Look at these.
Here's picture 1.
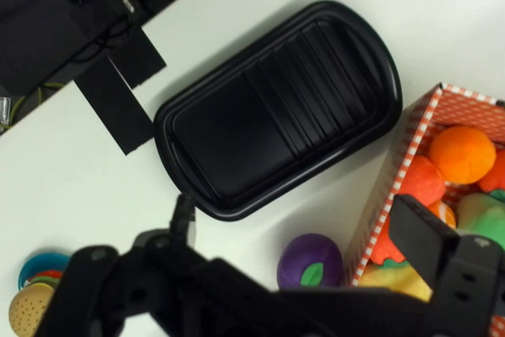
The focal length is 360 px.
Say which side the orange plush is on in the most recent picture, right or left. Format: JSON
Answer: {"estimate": "right"}
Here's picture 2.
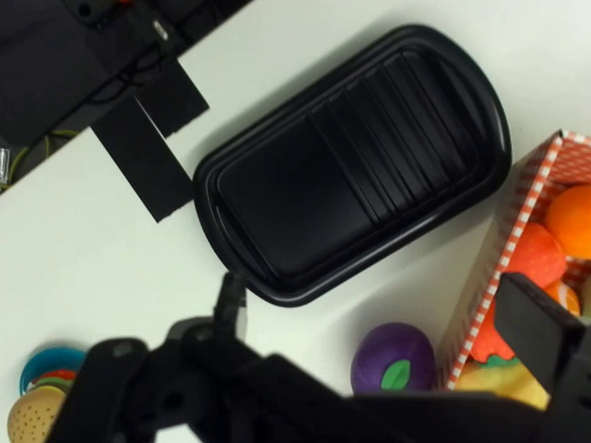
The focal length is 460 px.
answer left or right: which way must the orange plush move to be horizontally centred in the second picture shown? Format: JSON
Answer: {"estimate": "left"}
